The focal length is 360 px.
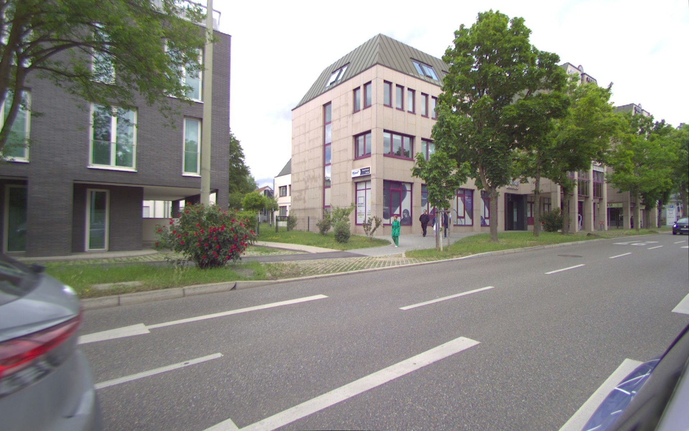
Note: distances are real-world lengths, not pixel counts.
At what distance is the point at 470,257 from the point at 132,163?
14.4 meters

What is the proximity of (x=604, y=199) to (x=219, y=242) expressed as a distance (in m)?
43.5

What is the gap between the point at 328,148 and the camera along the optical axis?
98.9ft

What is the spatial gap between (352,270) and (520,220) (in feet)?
100

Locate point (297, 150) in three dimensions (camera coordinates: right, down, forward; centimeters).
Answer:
(-386, -537, 3249)

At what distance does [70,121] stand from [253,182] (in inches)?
2335

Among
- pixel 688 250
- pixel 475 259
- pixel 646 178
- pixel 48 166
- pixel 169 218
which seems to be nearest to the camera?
pixel 169 218

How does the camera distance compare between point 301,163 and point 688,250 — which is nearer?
point 688,250

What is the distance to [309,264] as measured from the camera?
11.0 metres

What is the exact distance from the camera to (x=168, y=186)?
17026 millimetres

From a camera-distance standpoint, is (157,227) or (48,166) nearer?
(157,227)

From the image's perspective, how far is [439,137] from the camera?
14.9 meters

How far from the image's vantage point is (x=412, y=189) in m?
25.8

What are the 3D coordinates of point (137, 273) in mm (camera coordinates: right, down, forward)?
(-4334, 1290, 7645)

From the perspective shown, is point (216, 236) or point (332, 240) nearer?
point (216, 236)

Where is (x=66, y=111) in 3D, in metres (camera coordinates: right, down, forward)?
(-10.79, -3.79, 14.06)

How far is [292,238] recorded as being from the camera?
2161 centimetres

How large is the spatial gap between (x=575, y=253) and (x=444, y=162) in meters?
6.13

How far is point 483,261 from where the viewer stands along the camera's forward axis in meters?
11.7

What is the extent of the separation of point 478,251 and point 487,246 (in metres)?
1.49

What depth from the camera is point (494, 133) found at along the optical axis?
59.9 ft

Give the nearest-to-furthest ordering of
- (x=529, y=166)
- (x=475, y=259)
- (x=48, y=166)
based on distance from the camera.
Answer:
1. (x=475, y=259)
2. (x=48, y=166)
3. (x=529, y=166)

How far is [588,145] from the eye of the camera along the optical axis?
22.6m
